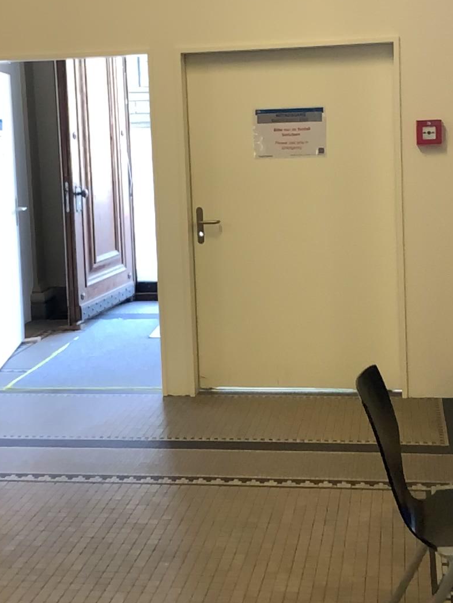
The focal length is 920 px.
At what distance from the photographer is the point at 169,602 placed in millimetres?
3158

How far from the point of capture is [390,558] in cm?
339

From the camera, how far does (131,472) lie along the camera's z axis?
4.30 m

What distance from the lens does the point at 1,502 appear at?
4021 mm

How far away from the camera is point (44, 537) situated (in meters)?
3.68

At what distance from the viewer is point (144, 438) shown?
4728 mm

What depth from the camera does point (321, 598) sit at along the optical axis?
3.14m

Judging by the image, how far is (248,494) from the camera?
13.2 feet
